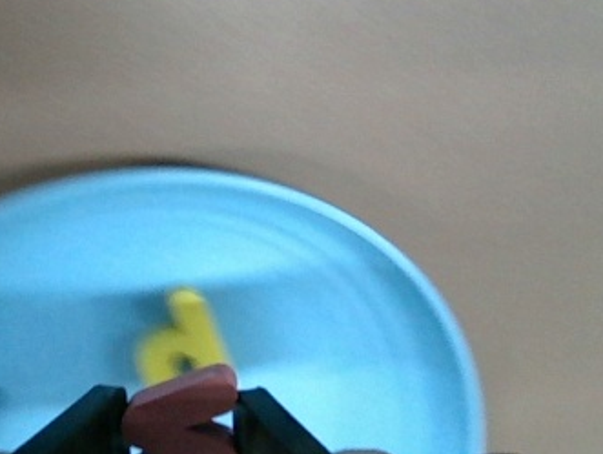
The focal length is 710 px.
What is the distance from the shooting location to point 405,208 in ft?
0.72

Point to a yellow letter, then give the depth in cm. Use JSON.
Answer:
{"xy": [173, 336], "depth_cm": 19.7}

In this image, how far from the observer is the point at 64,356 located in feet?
0.64

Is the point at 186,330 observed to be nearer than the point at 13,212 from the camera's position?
No

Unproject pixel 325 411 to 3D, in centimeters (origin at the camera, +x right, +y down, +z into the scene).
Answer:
(0.7, 5.7, 22.9)

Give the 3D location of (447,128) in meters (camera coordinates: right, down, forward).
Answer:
(0.043, -0.030, 0.214)

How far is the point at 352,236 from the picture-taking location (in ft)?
0.64

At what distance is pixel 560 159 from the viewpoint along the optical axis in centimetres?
23.1

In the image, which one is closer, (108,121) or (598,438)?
(108,121)

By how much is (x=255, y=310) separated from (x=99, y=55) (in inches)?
3.38

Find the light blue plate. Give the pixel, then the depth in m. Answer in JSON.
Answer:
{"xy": [354, 312], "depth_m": 0.218}

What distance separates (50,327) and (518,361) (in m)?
0.16

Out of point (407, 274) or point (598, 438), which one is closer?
point (407, 274)

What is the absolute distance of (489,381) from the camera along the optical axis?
25.2 centimetres

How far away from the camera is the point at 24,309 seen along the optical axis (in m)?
0.19

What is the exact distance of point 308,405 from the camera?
0.23 m

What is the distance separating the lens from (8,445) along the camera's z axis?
199 millimetres

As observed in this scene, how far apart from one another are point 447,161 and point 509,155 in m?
0.02

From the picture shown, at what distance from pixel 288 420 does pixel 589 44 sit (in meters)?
0.15
